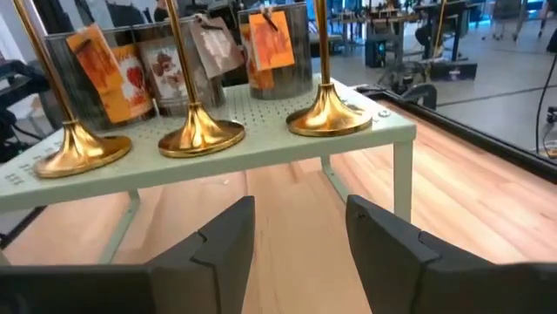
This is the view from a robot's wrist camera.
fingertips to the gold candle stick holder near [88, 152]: 0.177 m
